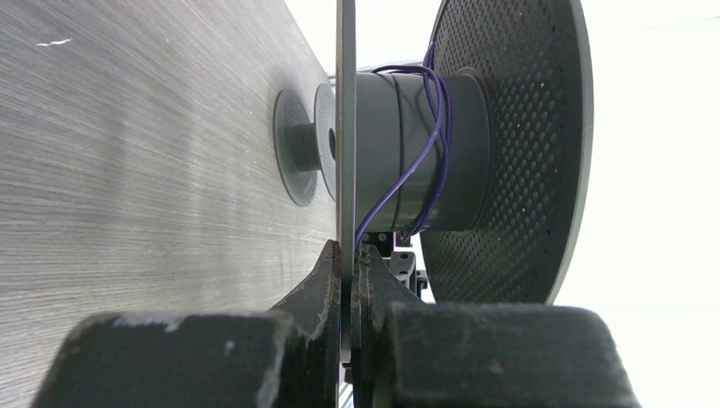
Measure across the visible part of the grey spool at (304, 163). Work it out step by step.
Real span ≈ 18.4 cm
Edge pixels: (303, 107), (305, 206)
Span in pixels = √((305 - 303)² + (206 - 107)²) = 99 px
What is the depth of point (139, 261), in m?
0.265
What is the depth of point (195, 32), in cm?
36.4
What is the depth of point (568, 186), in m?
0.142
